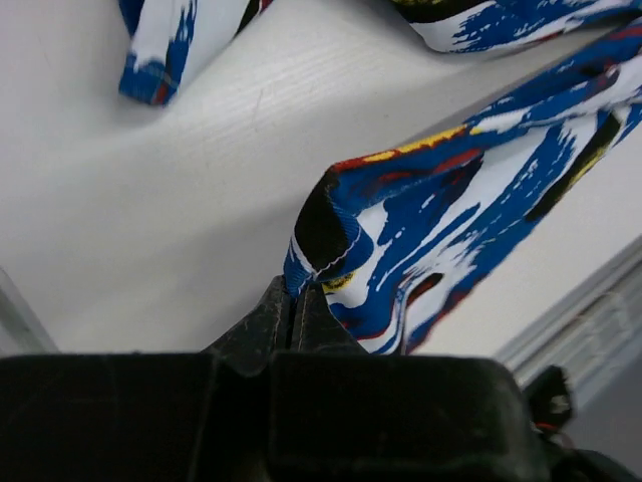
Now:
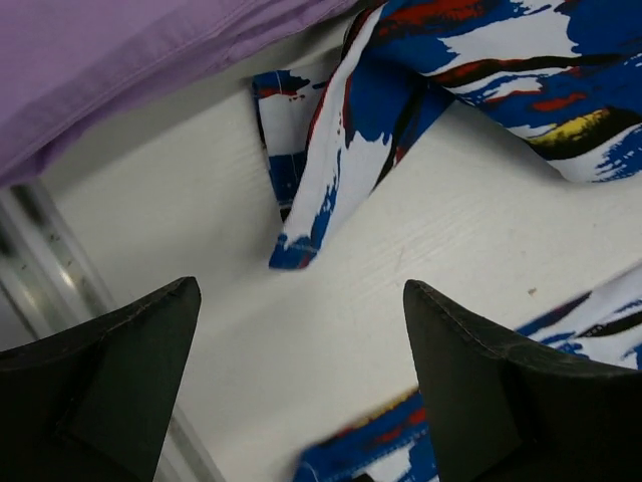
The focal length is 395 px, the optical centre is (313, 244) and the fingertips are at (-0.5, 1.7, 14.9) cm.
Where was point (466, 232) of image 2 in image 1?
[329, 85]
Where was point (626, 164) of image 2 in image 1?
[481, 37]
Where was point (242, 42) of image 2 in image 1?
out of view
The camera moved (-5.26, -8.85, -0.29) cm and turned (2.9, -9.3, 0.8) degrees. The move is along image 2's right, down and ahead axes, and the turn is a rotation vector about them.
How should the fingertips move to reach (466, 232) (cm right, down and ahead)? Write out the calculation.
Match in image 1: (329, 85)
Lens distortion: small
Without the rotation = (329, 85) rotated by (-2.9, 9.3, -0.8) degrees = (391, 104)
Disparity in y = 104 − 232 = -128 px
Pixels from centre = 104 − 244 = -140 px
Depth = (focal length × move down − pixels from centre × move ahead) / disparity = (395 × (-8.85) − (-140) × (-0.29)) / (-128) = (-3495.75 − 40.6) / (-128) = -3536.35 / (-128) = 27.6 cm
Right of the camera = (x − centre x) × depth / focal length = (466 − 313) × 27.6 / 395 = 10.7 cm
Down from the camera = (y − centre y) × depth / focal length = (232 − 244) × 27.6 / 395 = -0.8 cm
From the fingertips = (right, down, depth) − fingertips = (10.7, -0.8, 27.6) − (-0.5, 1.7, 14.9) = (11.2, -2.5, 12.7) cm
Would the fingertips close on that exact spot? no
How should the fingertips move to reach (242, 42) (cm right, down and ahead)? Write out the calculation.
Match in image 1: out of view, so can't triangulate
Depth by eye ≈ 17.9 cm
Right of the camera = (x − centre x) × depth / focal length = (242 − 313) × 17.9 / 395 = -3.2 cm
Down from the camera = (y − centre y) × depth / focal length = (42 − 244) × 17.9 / 395 = -9.2 cm
From the fingertips = (right, down, depth) − fingertips = (-3.2, -9.2, 17.9) − (-0.5, 1.7, 14.9) = (-2.7, -10.9, 3.0) cm
Would the fingertips close on that exact spot? no
